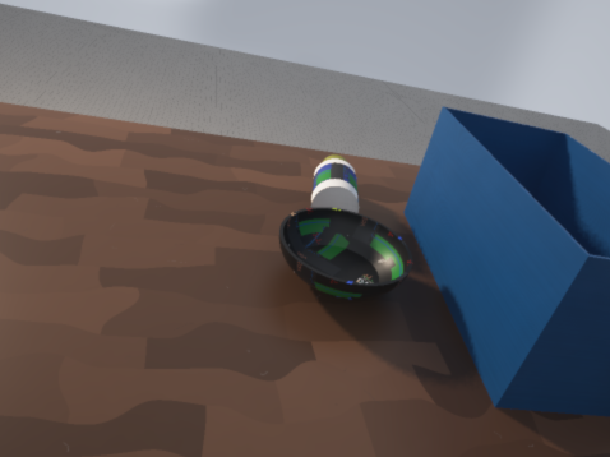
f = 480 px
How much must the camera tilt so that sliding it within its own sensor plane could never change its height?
approx. 60°
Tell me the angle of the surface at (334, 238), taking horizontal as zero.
approx. 43°
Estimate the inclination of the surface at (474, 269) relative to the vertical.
approx. 0°
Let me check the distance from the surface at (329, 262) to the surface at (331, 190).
approx. 7.4 centimetres
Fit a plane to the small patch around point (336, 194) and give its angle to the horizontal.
approx. 90°
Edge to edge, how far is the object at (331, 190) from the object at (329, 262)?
approx. 2.1 centimetres
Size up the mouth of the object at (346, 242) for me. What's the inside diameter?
approx. 9.9 centimetres
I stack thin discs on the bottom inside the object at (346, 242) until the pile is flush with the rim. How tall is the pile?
approx. 2.6 centimetres
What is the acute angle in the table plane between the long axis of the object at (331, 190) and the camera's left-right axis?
approx. 87°
